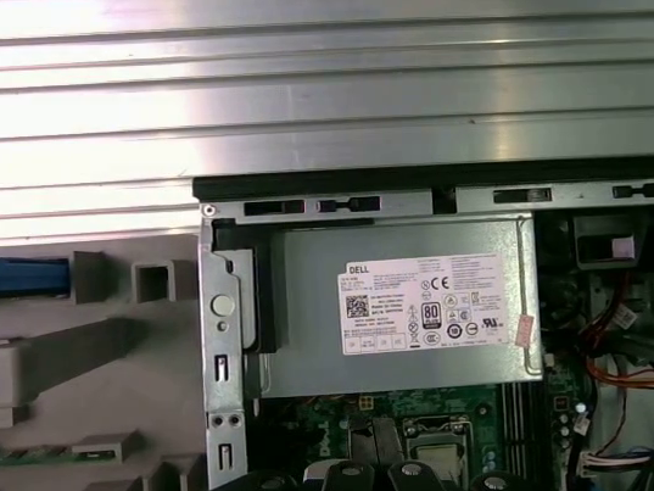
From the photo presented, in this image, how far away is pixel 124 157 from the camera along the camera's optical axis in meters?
0.39

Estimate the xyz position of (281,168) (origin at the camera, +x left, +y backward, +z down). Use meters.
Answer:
(0.036, -0.386, -0.061)

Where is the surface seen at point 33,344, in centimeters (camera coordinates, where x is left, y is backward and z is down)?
(15.4, -25.6, 5.2)

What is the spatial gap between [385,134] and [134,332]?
250mm

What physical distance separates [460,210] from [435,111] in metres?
0.20

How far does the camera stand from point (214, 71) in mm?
389

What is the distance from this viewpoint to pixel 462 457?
352mm

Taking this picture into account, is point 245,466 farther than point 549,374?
No

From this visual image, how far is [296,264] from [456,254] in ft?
0.24

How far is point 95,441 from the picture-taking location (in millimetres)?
359

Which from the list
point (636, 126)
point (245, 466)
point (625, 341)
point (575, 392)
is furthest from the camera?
point (636, 126)

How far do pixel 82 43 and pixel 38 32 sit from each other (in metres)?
0.04

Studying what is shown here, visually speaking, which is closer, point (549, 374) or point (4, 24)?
point (549, 374)

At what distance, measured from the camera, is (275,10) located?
0.39 m

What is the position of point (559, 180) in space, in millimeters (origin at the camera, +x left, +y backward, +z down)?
(-105, -213, -29)

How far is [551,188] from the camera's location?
0.701ft

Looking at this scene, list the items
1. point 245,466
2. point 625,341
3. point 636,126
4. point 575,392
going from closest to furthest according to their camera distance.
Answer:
point 245,466
point 625,341
point 575,392
point 636,126

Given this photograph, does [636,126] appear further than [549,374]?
Yes

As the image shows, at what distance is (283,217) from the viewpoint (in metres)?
0.21

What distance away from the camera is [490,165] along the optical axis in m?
0.21

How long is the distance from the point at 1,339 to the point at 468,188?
0.36 metres

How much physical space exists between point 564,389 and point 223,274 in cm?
28.3

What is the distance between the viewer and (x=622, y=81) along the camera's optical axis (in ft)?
1.26
